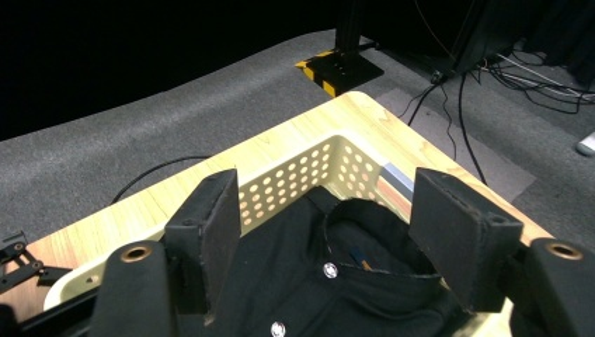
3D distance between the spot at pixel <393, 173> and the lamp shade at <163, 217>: not visible
